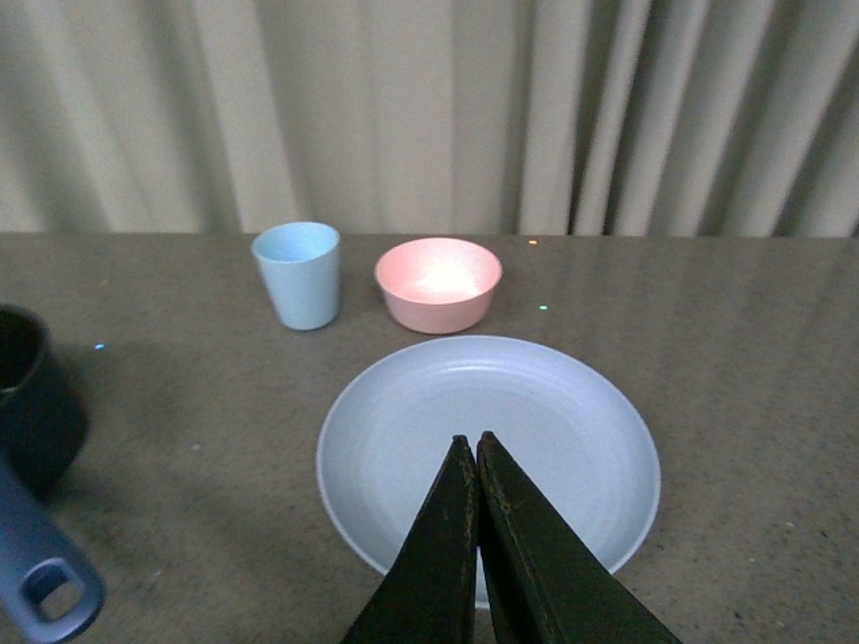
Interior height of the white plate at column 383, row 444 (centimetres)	2.3 cm
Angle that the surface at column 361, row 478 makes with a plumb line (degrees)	66 deg
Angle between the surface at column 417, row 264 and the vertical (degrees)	27 deg
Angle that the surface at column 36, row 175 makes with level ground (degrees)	86 deg
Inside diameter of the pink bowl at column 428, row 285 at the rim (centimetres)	11.6 cm
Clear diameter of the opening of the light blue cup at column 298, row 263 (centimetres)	7.2 cm
